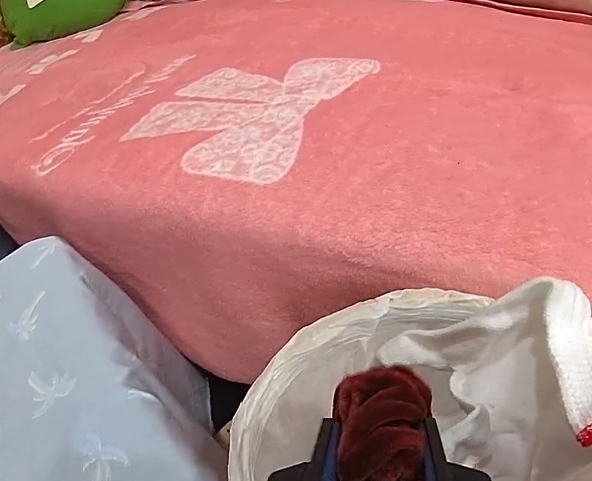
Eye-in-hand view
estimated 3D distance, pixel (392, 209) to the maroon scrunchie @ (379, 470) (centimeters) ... 25.6
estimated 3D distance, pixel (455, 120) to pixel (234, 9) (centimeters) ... 57.3
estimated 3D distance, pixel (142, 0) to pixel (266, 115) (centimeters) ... 88.3
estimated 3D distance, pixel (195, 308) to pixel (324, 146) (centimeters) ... 19.8
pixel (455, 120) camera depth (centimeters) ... 42.5
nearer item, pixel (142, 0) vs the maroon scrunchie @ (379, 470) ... maroon scrunchie @ (379, 470)
